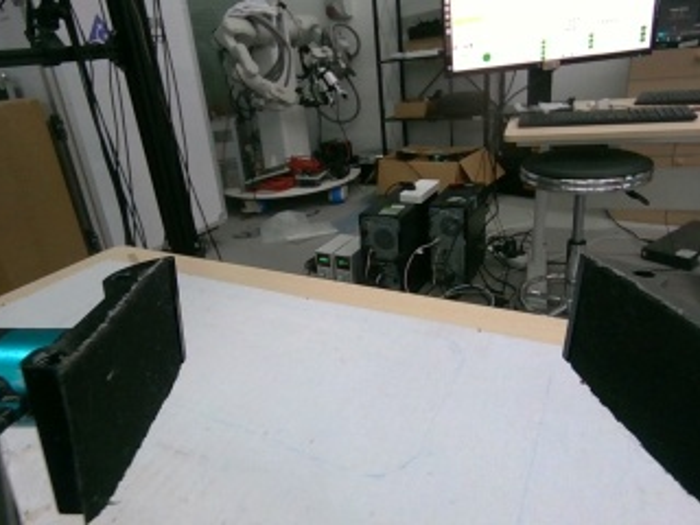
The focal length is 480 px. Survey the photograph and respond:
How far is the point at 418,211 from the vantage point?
1.78 metres

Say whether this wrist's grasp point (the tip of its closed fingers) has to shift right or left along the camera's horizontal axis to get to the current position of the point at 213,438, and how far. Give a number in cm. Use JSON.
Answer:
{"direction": "left", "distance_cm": 10.8}

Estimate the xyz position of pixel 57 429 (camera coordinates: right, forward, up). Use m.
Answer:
(-0.038, 0.060, -0.022)

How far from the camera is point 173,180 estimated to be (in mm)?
1488

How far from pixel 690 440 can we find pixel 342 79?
330.6 centimetres

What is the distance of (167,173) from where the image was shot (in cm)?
146.2

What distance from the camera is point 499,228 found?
243.1 centimetres

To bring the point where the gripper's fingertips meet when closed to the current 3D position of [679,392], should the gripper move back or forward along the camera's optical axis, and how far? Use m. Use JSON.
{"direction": "back", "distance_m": 0.039}

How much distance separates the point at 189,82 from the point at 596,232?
7.491ft

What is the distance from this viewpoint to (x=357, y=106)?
11.402 ft

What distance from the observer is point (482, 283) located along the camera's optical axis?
192.1cm

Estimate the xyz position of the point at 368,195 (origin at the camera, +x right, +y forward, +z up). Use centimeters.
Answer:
(12.1, 319.1, 44.6)

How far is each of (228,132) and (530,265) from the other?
2162 millimetres

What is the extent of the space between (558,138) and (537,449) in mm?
1152

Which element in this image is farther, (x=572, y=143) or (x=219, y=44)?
(x=219, y=44)

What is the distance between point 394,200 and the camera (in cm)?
181.2

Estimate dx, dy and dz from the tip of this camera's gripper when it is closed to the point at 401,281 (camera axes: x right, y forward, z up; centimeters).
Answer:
(18.4, 165.0, -6.2)

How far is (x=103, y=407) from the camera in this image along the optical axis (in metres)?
0.07

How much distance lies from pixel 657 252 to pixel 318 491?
203.2 centimetres

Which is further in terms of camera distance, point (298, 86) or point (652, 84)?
point (298, 86)

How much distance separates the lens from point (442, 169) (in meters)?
2.58

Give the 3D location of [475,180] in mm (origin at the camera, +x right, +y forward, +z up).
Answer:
(669, 2582, 439)

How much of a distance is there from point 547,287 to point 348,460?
159.3 cm

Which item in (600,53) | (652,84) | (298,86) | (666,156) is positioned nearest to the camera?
(600,53)

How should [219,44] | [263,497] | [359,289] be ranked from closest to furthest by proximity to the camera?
[263,497]
[359,289]
[219,44]

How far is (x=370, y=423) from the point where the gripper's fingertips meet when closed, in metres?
0.28

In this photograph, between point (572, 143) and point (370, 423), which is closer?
point (370, 423)
